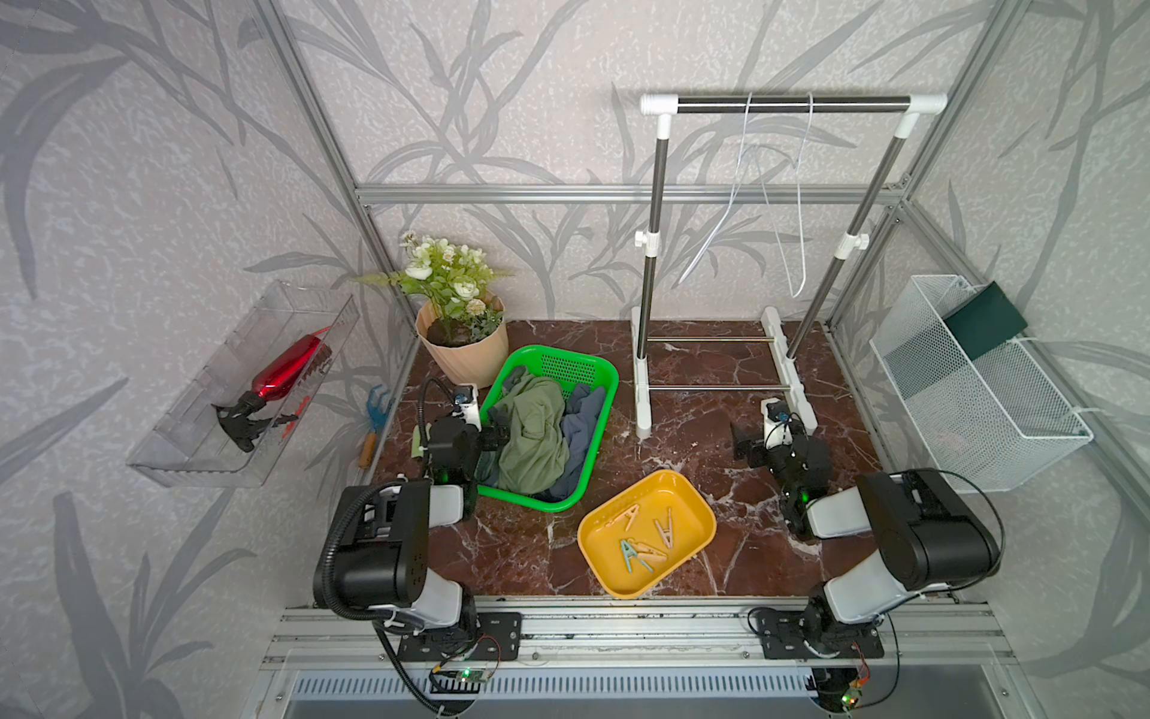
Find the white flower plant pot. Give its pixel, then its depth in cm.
(461, 316), 99.5 cm
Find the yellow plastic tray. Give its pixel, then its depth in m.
(648, 526), 0.864 m
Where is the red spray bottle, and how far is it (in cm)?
(292, 366), 68.1 cm
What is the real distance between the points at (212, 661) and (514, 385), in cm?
62.8
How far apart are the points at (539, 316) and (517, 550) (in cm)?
64.1
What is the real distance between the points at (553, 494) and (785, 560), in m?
0.462
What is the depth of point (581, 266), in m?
1.140
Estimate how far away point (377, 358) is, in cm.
110.7
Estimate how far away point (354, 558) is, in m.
0.455
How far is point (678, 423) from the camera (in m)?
1.027
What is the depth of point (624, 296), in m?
1.214
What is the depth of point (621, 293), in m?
1.206
